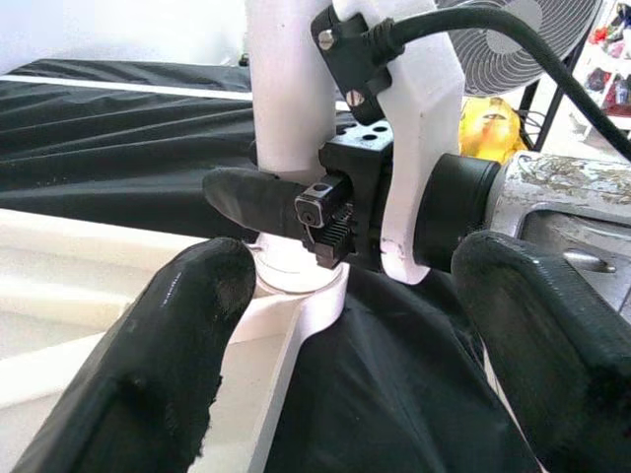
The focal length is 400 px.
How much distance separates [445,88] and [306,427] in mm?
178

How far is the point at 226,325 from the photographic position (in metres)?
0.082

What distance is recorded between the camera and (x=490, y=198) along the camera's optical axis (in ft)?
0.410

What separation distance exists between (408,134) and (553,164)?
44 mm

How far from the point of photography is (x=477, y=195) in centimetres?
12.7

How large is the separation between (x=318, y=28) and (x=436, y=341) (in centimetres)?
20.0

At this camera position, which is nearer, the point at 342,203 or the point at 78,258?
the point at 342,203

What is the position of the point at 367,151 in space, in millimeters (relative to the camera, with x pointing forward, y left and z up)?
(139, -18, 30)

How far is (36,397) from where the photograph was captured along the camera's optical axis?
20.3cm

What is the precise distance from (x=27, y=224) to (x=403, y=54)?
322 mm

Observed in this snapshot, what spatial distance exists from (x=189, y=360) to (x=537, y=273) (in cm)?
6.3

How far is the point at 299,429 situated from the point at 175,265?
0.160 m

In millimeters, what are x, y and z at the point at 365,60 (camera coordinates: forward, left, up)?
(114, -15, 51)

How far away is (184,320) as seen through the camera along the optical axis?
0.067 m

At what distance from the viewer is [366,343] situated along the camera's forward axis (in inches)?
9.85

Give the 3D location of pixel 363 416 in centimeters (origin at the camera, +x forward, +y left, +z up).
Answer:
(21.2, -2.6, -10.0)

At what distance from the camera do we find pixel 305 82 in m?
0.155

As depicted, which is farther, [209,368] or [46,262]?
[46,262]

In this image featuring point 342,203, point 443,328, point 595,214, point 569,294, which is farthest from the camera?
point 443,328

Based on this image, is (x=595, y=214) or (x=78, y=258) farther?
(x=78, y=258)

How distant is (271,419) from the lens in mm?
188

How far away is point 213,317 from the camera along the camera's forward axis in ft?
0.249

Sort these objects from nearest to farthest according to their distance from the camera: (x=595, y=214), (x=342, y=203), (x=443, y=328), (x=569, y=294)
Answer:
(x=569, y=294) < (x=595, y=214) < (x=342, y=203) < (x=443, y=328)
